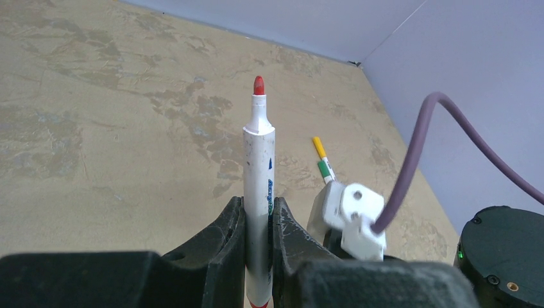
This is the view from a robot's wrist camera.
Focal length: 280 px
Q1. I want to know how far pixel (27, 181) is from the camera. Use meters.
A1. 0.251 m.

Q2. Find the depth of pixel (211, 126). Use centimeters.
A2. 40.3 cm.

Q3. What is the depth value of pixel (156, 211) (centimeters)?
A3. 30.1 cm.

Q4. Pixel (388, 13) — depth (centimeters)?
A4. 72.0 cm.

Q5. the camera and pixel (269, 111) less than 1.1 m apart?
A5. Yes.

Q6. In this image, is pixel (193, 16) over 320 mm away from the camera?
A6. Yes.

